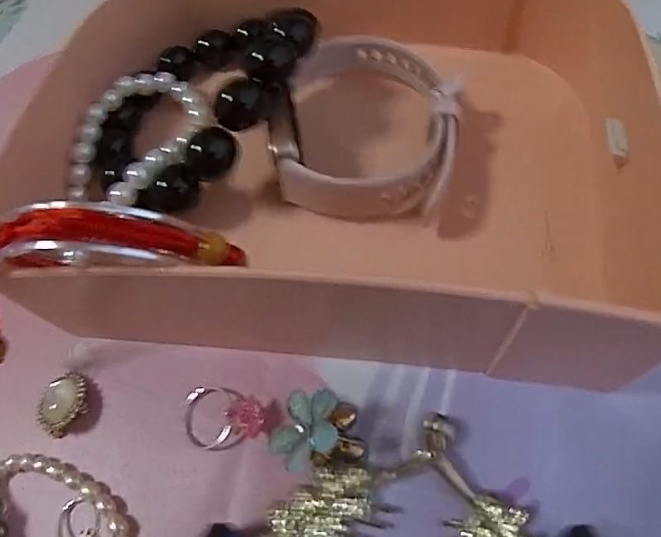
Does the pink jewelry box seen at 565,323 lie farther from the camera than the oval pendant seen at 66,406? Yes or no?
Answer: no
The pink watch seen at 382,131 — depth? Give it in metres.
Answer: 0.161 m
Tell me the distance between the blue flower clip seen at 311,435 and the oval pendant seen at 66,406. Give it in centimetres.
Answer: 7.6 cm
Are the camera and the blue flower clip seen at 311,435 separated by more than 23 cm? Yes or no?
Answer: no
